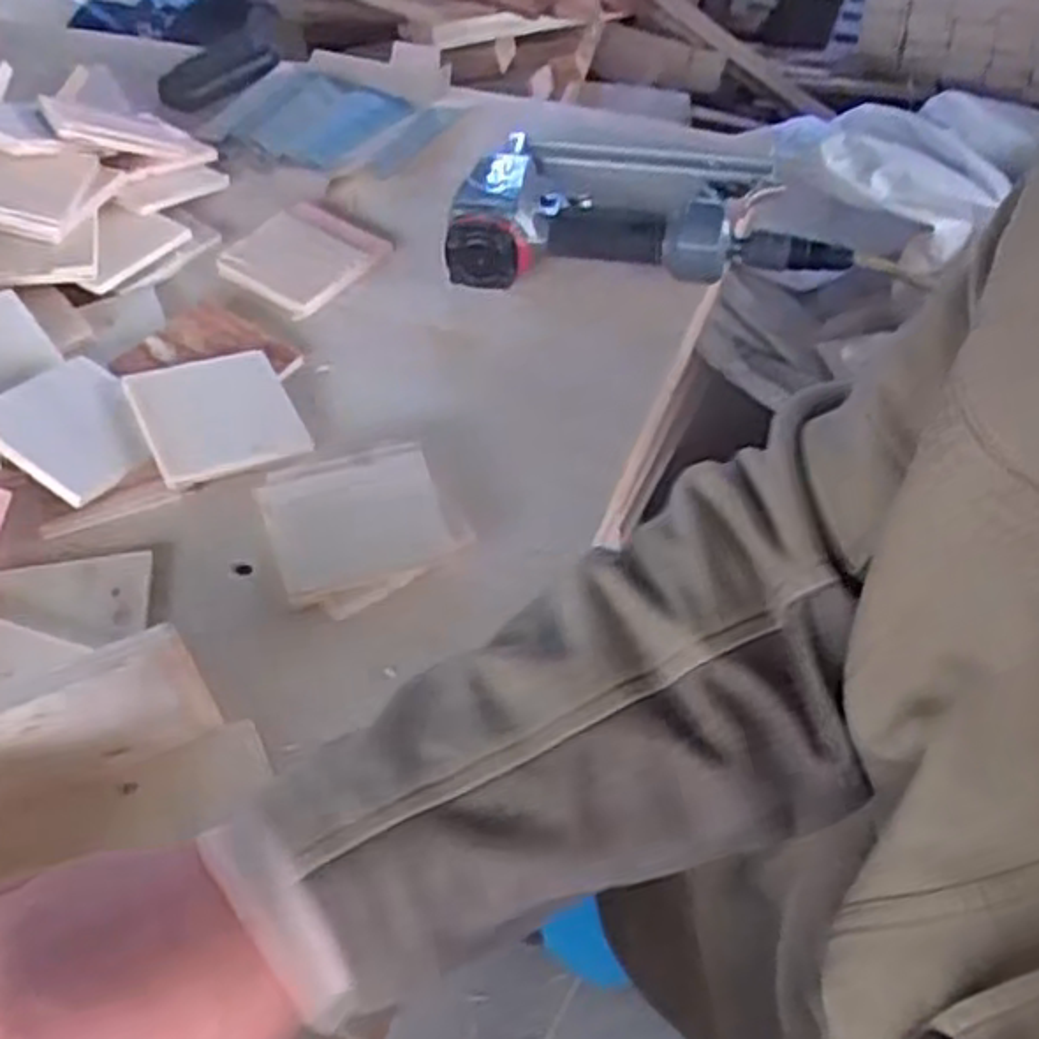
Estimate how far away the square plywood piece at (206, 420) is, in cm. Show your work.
Edges: (141, 435), (288, 396)
Real size ≈ 9.7 cm
Apparent size = √((288 - 141)² + (435 - 396)²) = 152 px
Focal length ≈ 1110 px
Distance from the camera = focal length · real size / apparent size = 1110 · 9.7 / 152 = 70.8 cm
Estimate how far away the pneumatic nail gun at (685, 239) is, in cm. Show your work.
Edges: (443, 260), (848, 249)
Real size ≈ 30.0 cm
Apparent size = √((848 - 443)² + (260 - 249)²) = 405 px
Distance from the camera = focal length · real size / apparent size = 1110 · 30.0 / 405 = 82.2 cm
